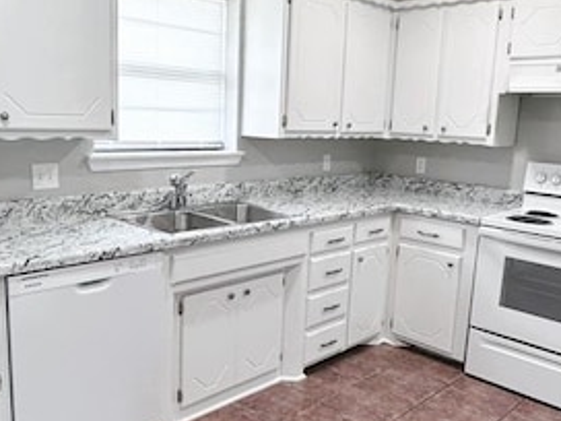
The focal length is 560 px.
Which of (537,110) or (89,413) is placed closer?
(89,413)

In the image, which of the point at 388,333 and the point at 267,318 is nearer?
the point at 267,318

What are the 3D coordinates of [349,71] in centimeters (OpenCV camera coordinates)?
(43, -87, 351)

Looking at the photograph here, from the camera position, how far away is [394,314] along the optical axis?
3582mm

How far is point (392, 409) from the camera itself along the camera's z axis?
2839 mm

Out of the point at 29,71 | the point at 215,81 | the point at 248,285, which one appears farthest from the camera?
the point at 215,81

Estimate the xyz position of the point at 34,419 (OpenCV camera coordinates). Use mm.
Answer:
(-888, 754, 2007)

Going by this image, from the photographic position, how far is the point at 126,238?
2.23 meters

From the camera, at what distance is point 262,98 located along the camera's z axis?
10.5 feet

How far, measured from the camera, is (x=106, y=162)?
8.71ft

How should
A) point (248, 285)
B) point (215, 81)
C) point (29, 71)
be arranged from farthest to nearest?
1. point (215, 81)
2. point (248, 285)
3. point (29, 71)

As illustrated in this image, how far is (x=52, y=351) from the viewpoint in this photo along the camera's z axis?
2.01m

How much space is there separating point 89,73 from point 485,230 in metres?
2.17

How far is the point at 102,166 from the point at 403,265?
191 cm

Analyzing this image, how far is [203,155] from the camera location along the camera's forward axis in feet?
10.1

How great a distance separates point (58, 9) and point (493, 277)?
2496mm

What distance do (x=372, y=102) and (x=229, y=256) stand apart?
1.69m

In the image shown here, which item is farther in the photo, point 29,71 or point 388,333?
point 388,333

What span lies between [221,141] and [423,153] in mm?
1540

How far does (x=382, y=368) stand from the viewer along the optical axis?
3.30 meters

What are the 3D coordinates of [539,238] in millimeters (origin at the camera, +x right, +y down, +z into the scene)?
(1316, 142, 2872)

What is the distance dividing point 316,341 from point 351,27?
1.90 meters

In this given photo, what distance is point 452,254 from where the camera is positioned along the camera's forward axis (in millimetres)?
3275
